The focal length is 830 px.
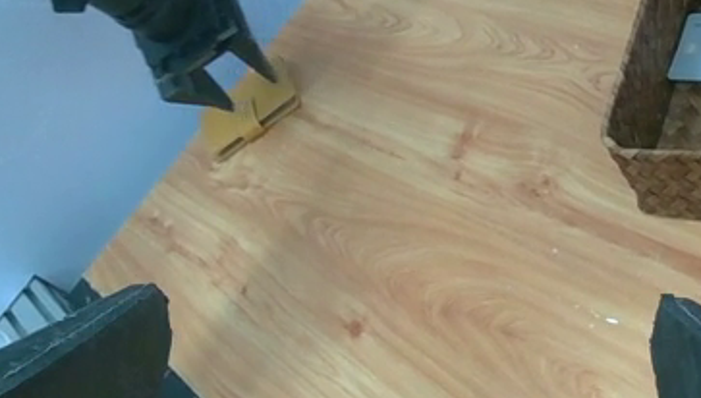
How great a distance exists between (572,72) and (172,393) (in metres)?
0.412

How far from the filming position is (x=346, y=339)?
619 mm

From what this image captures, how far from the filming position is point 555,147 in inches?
23.69

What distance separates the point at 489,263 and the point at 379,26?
0.317 m

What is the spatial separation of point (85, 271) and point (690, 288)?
65.7 centimetres

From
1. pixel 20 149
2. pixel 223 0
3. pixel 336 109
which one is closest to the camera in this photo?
pixel 223 0

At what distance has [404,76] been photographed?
74.4cm

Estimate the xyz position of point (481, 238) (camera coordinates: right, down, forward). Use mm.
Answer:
(96, 29, 594)

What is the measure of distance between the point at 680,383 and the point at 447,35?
64.1 centimetres

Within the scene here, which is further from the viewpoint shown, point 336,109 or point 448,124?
point 336,109

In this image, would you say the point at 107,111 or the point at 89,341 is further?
the point at 107,111

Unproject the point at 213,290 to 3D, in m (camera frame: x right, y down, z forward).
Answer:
(-0.116, 0.079, 0.733)

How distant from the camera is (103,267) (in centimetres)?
84.6

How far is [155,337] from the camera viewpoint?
0.148m

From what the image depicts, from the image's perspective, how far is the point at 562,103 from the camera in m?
0.619

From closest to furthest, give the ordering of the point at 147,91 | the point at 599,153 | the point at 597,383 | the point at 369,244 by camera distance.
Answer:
the point at 597,383
the point at 599,153
the point at 369,244
the point at 147,91

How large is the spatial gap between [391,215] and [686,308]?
1.753 ft

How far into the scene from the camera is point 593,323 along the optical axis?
0.508 meters

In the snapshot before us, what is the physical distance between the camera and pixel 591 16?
25.63 inches

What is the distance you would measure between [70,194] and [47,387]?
32.31 inches

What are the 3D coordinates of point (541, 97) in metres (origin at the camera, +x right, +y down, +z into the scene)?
(0.150, -0.079, 0.634)

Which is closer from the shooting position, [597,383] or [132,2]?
[597,383]

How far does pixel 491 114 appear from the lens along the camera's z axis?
657mm
